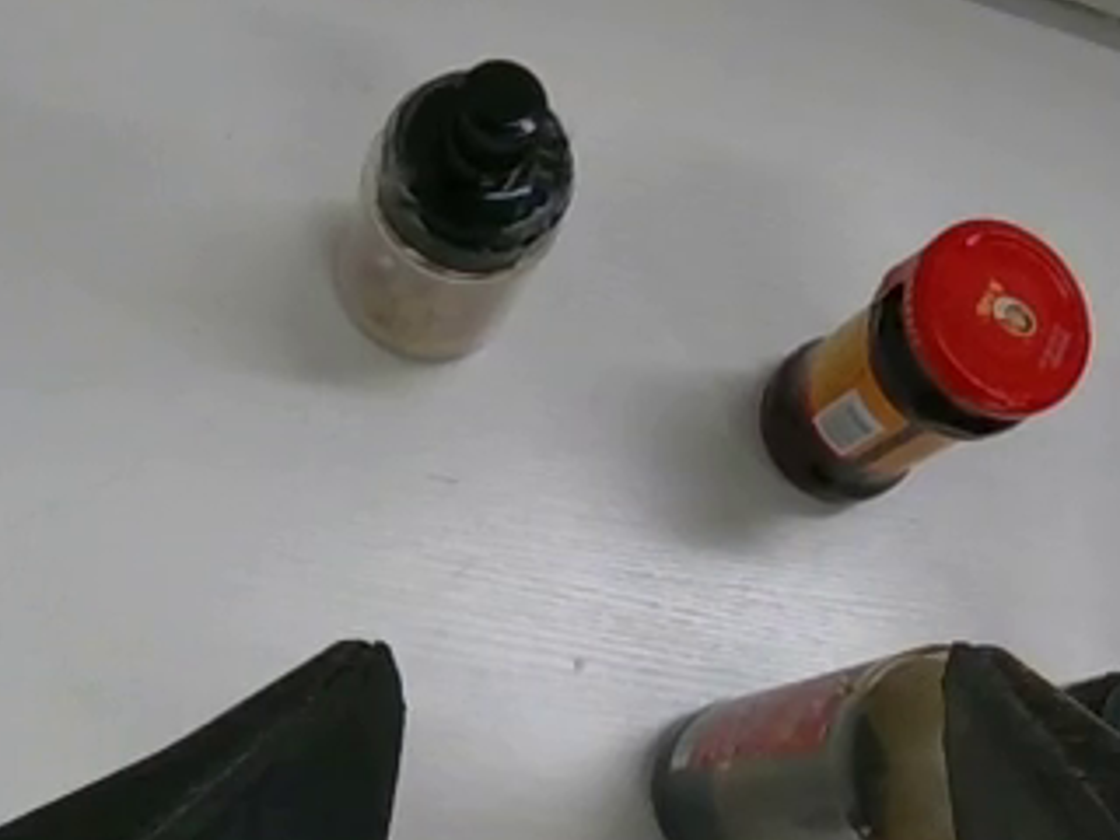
Q1. how wide is the red-lidded jar, more than 3 cm?
A1. yes

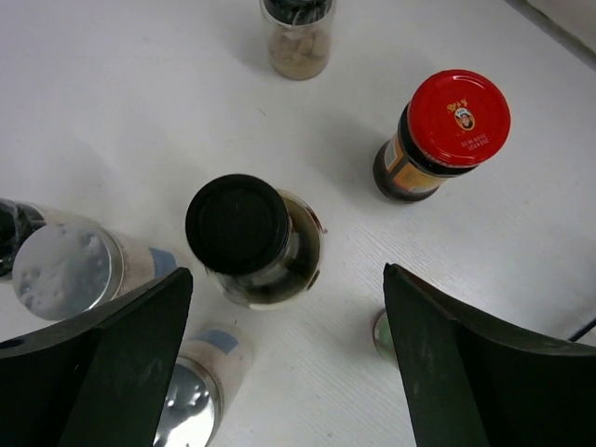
Q2. how wide is the red-lidded dark jar @ <453, 126>, more than 4 cm?
A2. yes

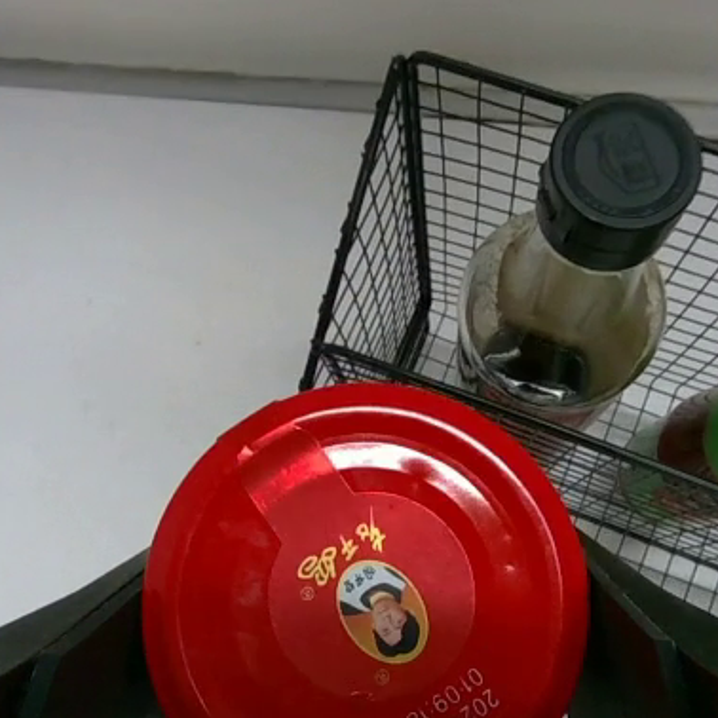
Q3. how wide is the bottle @ <563, 302>, more than 10 cm?
A3. no

